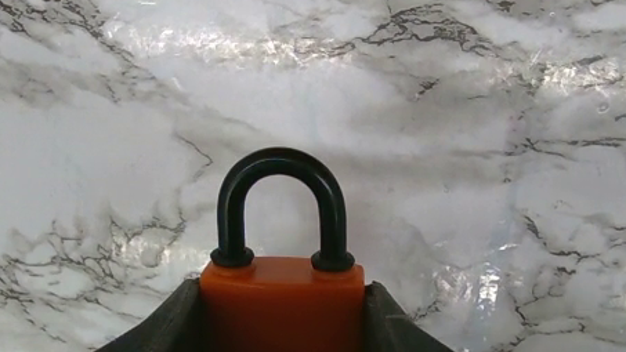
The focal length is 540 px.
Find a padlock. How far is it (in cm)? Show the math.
Position in the image: (283, 315)
Edge pixels: (201, 289), (364, 289)
Size in pixels = 364 − 201 = 163 px
Actual size ≈ 4.0 cm
Distance from the camera = focal length × actual size ÷ size in pixels = 540 × 4.0 ÷ 163 = 13.3 cm
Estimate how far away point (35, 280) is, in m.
0.222
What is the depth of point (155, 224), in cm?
21.1
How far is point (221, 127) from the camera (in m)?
0.200
